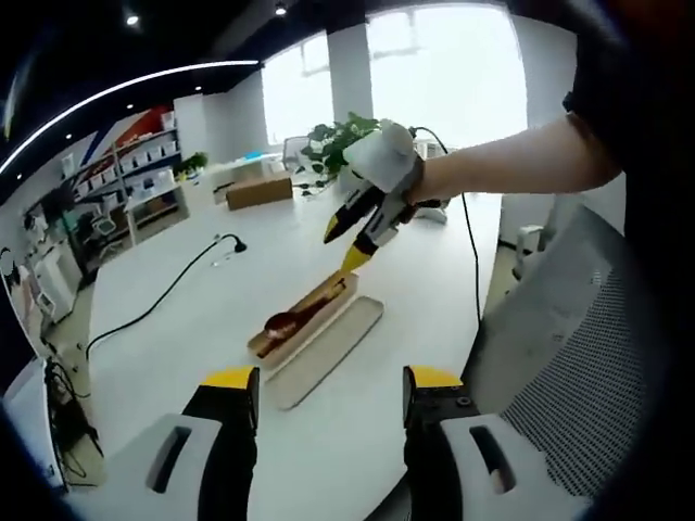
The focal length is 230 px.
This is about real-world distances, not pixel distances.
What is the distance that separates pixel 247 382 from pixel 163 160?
5.82 meters

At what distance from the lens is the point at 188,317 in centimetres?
39.2

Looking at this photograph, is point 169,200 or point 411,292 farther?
point 169,200

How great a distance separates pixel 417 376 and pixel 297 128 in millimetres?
4198

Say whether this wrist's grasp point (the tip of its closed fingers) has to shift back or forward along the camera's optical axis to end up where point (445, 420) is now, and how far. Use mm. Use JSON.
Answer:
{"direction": "back", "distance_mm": 64}

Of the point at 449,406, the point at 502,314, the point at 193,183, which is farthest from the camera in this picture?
the point at 193,183

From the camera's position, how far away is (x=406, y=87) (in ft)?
6.55

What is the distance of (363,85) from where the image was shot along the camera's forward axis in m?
2.26

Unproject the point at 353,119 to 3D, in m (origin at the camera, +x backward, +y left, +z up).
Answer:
(-0.878, -0.072, 0.633)

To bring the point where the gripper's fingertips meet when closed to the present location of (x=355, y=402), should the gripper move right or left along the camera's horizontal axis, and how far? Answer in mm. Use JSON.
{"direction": "right", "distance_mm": 26}

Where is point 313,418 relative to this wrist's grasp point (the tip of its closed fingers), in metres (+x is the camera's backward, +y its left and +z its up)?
(-0.113, 0.027, -0.143)

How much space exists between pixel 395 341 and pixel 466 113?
253.1 centimetres

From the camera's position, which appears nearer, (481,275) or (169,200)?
(481,275)

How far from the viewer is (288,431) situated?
221 millimetres

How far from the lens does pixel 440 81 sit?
5.629 ft

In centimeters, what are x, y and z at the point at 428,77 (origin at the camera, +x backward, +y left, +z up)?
(-176.5, -100.7, 204.3)

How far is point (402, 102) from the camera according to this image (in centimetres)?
214.2

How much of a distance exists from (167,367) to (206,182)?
2.90 meters

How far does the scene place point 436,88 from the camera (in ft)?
5.87

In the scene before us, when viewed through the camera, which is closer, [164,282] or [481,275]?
[481,275]

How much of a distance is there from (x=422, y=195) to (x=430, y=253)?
30.8 centimetres

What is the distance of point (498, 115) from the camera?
1506 millimetres

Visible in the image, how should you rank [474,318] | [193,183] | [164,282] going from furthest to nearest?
[193,183] > [164,282] > [474,318]

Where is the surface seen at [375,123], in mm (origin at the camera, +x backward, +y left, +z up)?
(-861, -166, 608)

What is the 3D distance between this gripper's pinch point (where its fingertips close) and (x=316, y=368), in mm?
204

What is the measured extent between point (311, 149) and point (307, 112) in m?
2.94

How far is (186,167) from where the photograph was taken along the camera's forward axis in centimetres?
264.6
